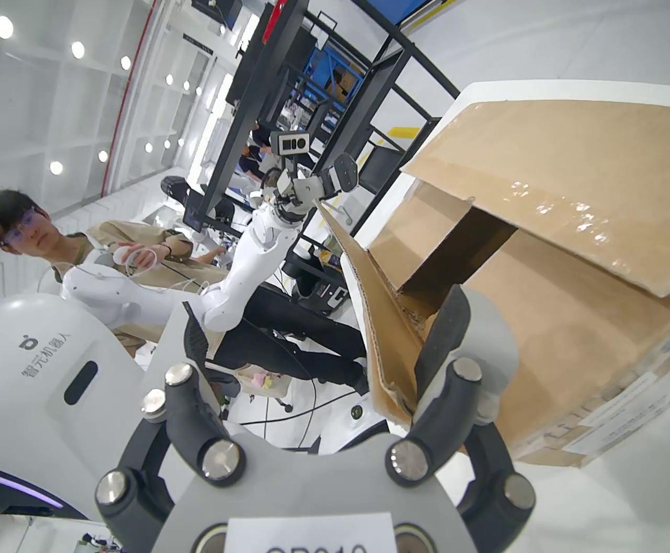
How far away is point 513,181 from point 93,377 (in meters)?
0.554

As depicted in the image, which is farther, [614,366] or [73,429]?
[73,429]

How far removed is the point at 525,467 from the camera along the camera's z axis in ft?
0.837

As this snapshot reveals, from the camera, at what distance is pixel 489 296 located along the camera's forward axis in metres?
0.185

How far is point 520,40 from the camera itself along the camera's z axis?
1434mm

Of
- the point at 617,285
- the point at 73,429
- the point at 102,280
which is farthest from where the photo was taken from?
the point at 102,280

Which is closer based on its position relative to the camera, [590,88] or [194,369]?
[194,369]

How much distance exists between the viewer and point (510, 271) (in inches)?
7.03

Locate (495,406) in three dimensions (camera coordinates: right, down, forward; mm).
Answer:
(47, 38, 73)

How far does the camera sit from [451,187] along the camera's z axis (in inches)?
9.85

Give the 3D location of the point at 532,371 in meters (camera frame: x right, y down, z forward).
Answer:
(0.115, 0.056, 0.145)

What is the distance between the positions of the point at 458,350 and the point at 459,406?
17 mm

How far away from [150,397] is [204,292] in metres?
0.660

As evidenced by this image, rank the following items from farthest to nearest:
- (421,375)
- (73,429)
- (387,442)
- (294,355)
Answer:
1. (294,355)
2. (73,429)
3. (421,375)
4. (387,442)

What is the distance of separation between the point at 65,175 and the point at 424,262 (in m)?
5.681

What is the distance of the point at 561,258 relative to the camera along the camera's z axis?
6.11 inches

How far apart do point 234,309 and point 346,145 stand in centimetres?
61.9

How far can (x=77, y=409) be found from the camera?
0.311m

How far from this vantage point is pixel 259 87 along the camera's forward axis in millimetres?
735

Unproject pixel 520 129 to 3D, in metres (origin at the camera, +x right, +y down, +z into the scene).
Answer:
(0.169, -0.135, 0.220)

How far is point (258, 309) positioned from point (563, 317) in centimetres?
96.8

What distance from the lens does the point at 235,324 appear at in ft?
2.239
